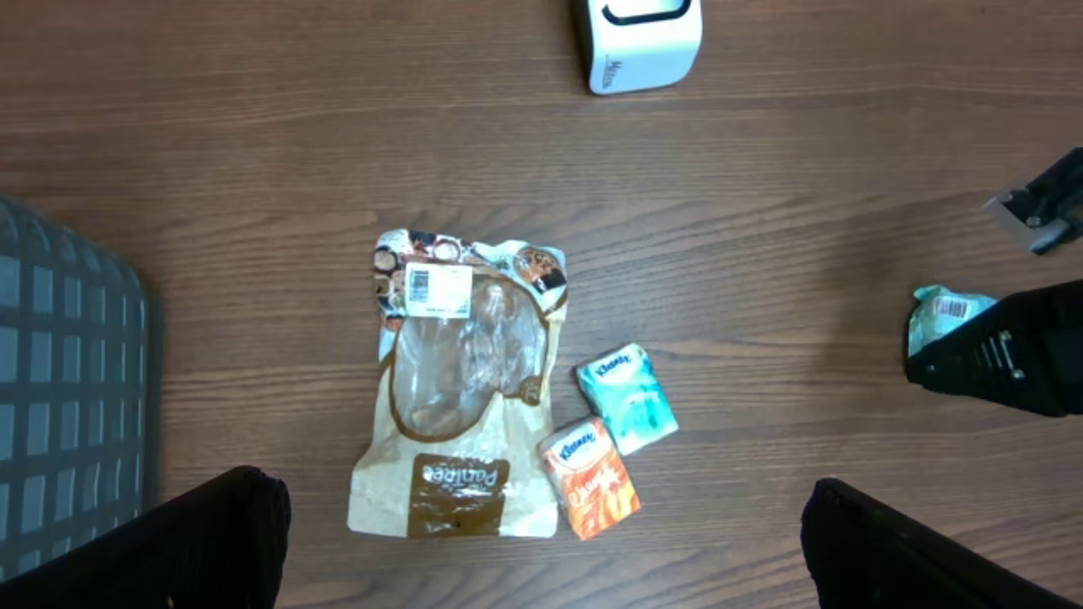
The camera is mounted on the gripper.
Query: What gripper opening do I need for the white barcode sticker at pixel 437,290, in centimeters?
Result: 5.0
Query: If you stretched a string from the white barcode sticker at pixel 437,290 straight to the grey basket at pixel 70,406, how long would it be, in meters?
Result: 0.223
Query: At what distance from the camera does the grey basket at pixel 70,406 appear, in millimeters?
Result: 299
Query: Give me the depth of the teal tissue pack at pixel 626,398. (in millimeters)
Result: 413
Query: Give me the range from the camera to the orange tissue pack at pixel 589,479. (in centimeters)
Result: 39.9
